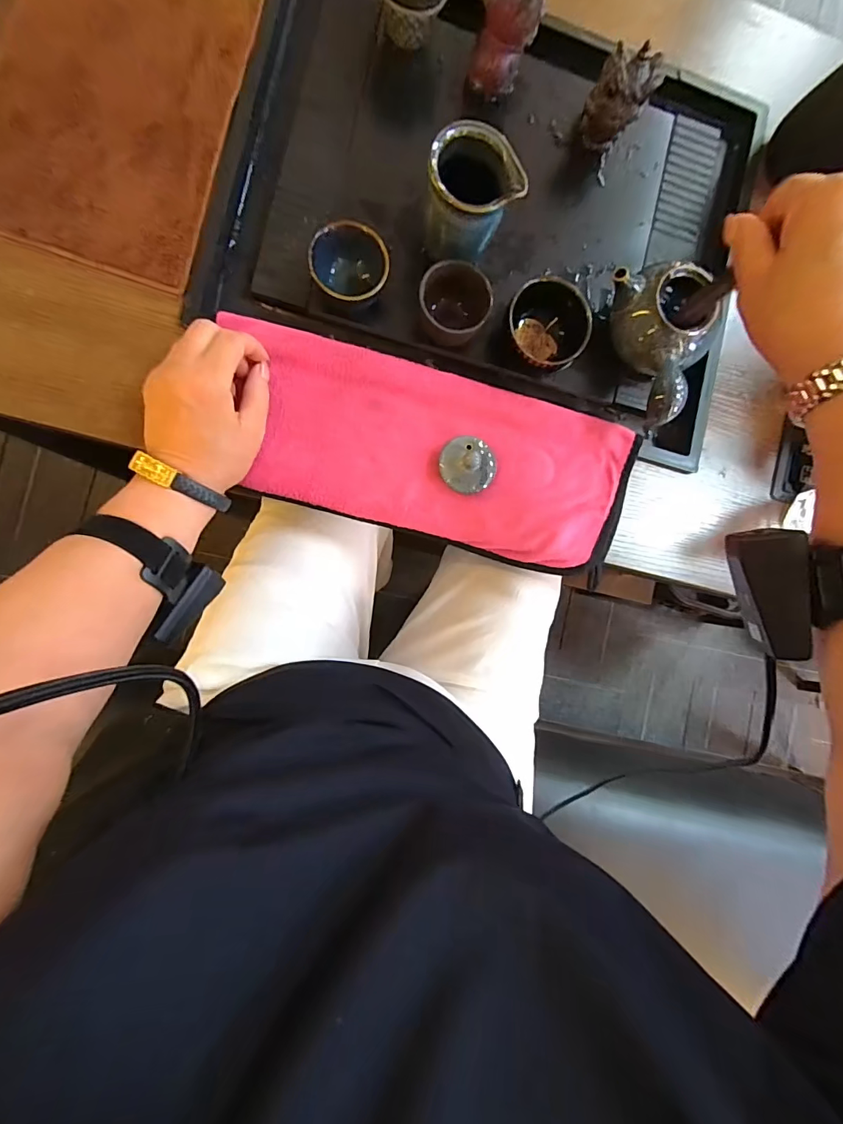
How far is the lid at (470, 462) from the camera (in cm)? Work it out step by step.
Opposite edges: (467, 435), (467, 496)
Physical size ≈ 5.1 cm
Size in the image = 496 − 435 = 61 px
Focal length ≈ 440 px
Depth = focal length × physical size ÷ size in the image = 440 × 5.1 ÷ 61 = 36.8 cm
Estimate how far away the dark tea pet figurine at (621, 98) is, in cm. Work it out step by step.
Opposite edges: (650, 44), (581, 142)
Physical size ≈ 10.7 cm
Size in the image = √((650 − 581)² + (142 − 44)²) = 120 px
Depth = focal length × physical size ÷ size in the image = 440 × 10.7 ÷ 120 = 39.2 cm
